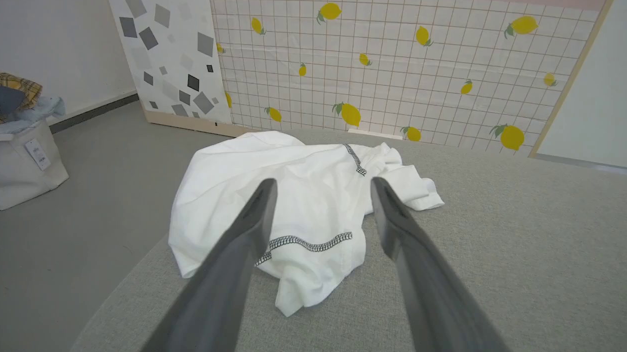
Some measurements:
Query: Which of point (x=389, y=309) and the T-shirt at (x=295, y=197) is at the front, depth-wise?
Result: point (x=389, y=309)
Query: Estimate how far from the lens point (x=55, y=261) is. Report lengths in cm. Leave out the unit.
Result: 68.9
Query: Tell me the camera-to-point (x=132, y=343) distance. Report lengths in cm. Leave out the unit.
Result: 19.1
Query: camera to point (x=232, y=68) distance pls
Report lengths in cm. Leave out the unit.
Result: 103.2
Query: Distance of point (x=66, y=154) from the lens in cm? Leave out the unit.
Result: 116.3
